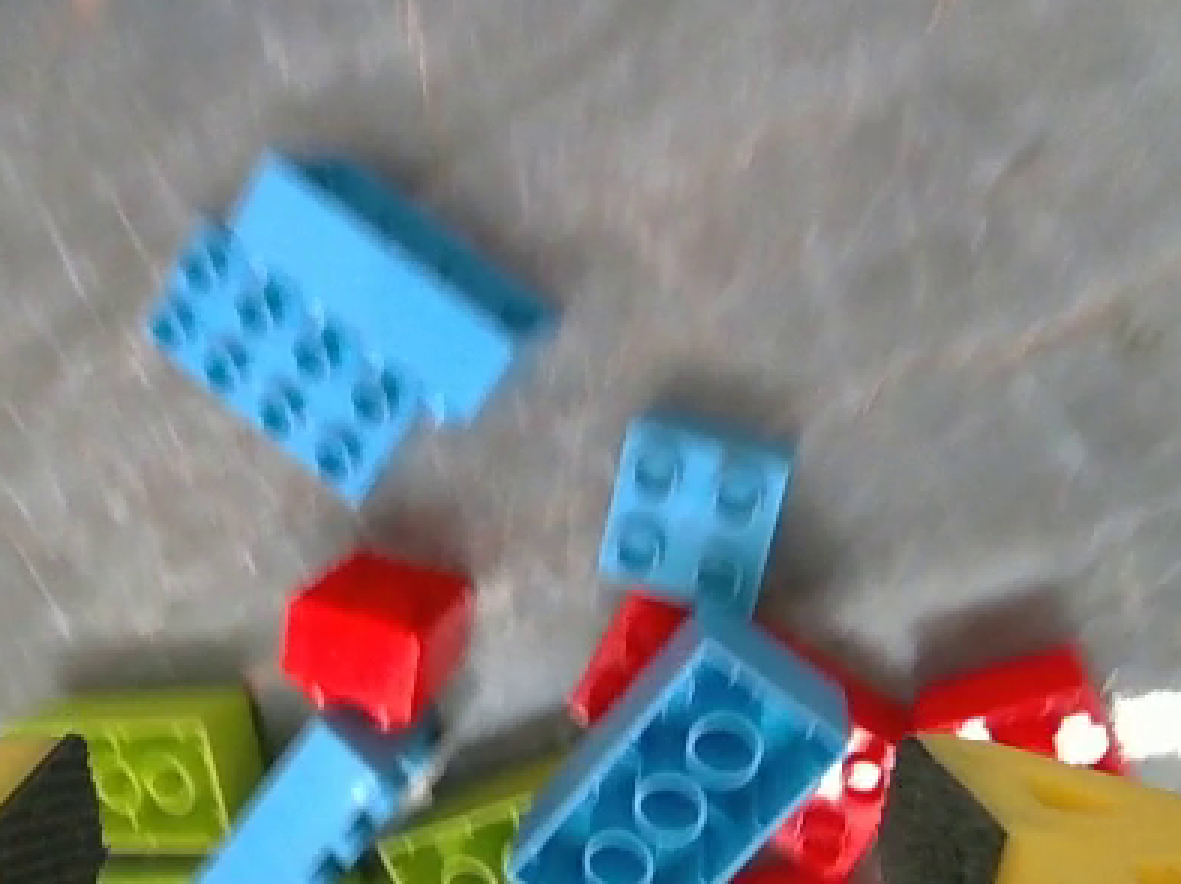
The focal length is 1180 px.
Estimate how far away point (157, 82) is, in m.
0.28
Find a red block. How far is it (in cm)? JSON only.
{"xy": [382, 627], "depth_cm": 24.2}
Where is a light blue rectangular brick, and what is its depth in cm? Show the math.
Position in the image: (421, 298)
Edges: (260, 162), (508, 374)
Size in the image = √((508 - 260)² + (374 - 162)²) = 326 px
True size ≈ 6.6 cm
Depth = focal length · true size / size in the image = 1180 · 6.6 / 326 = 23.9 cm
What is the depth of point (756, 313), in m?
0.24
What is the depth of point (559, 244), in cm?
24.8
